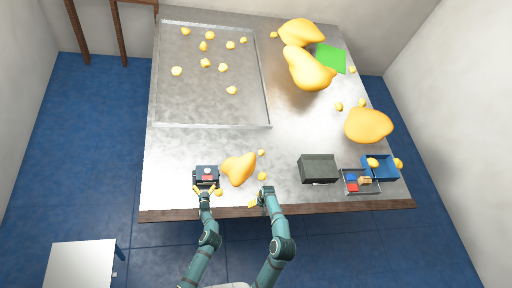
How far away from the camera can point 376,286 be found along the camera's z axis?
271.3 centimetres

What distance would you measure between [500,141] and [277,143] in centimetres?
220.9

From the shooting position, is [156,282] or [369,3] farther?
[369,3]

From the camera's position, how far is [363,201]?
225.9cm

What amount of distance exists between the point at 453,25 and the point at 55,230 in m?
4.480

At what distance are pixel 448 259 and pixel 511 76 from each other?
6.204 feet

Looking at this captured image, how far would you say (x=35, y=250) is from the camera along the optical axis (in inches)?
90.01

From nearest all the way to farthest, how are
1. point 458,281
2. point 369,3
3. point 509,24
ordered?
point 509,24
point 458,281
point 369,3

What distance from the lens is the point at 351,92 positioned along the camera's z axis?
9.688 feet

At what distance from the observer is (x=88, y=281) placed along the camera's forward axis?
1.832 m

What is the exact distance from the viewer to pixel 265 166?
89.05 inches

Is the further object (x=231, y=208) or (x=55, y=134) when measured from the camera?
(x=55, y=134)

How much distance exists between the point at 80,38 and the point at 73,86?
515mm

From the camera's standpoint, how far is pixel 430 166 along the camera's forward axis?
141.34 inches

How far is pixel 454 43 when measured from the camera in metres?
3.289

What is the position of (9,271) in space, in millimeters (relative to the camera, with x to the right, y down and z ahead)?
(-1840, 952, 2179)

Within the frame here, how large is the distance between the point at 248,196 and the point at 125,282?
4.023ft

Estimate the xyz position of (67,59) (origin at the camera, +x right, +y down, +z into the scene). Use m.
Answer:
(-2.167, -0.971, 3.356)

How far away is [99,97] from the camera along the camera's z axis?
3172 mm

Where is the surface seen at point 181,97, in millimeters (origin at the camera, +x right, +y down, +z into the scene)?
(-622, -388, 2439)

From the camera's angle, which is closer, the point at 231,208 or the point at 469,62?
the point at 231,208

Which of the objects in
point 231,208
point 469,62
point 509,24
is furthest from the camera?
point 469,62

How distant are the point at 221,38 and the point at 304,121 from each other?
4.005 ft
